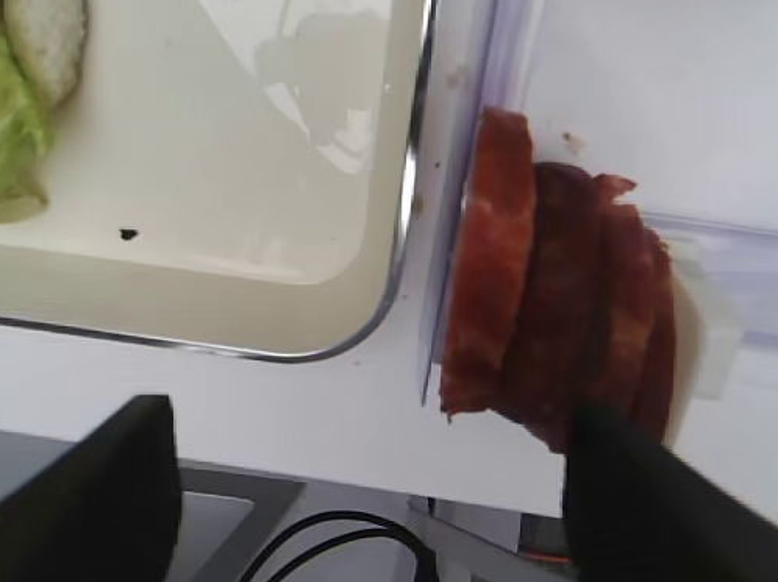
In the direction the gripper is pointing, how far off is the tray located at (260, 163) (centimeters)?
10 cm.
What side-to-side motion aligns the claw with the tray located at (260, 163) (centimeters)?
3 cm left.
